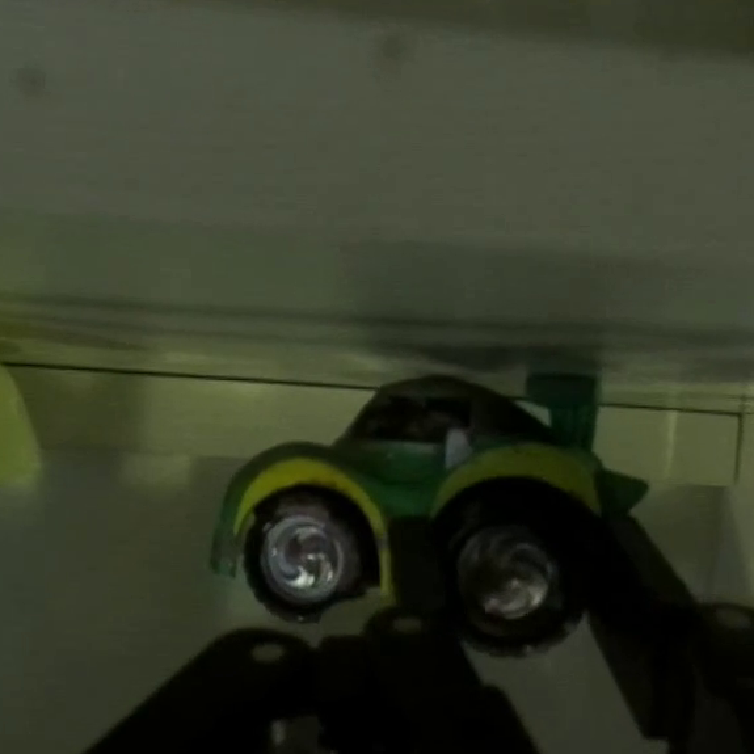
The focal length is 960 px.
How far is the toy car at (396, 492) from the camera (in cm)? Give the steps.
Physical span ~ 6.4 cm
Opposite edges: (241, 470), (600, 523)
Span in pixels = sqrt((600 - 241)**2 + (523 - 470)**2) = 363 px
Distance = focal length * physical span / span in pixels = 960 * 6.4 / 363 = 16.9 cm
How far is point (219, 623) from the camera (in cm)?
28.4
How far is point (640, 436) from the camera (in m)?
0.287
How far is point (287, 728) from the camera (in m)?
0.115
